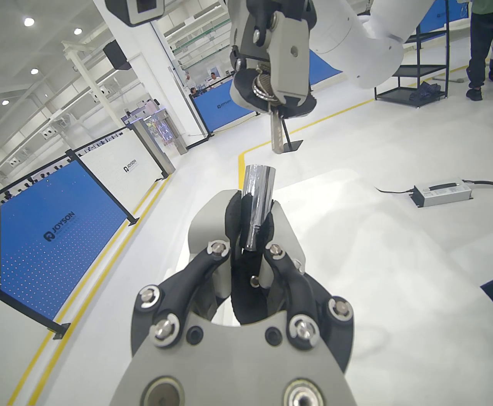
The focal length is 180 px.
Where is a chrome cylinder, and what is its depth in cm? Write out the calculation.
Position in the image: (259, 177)
Endpoints: (250, 251), (260, 165)
Apparent size = √((260 - 250)² + (251 - 165)²) = 87 px
Real size ≈ 5.0 cm
Depth = focal length × real size / apparent size = 180 × 5.0 / 87 = 10.3 cm
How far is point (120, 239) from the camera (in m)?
2.411
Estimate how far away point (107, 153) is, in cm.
261.2
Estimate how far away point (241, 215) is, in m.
0.107
